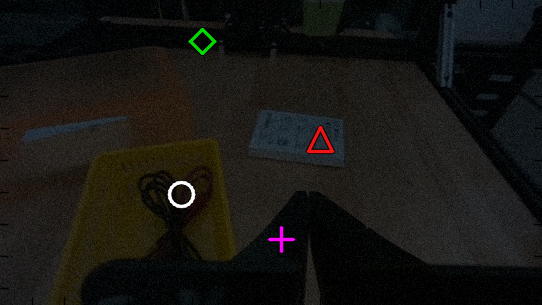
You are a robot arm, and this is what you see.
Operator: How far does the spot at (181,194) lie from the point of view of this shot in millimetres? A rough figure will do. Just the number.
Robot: 272
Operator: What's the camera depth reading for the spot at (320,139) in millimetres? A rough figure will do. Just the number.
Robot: 354
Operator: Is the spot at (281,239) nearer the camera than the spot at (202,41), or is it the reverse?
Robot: spot at (281,239)
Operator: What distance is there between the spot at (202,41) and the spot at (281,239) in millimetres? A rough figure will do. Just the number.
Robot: 595
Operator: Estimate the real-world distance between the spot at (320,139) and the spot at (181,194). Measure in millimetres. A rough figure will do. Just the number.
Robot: 181
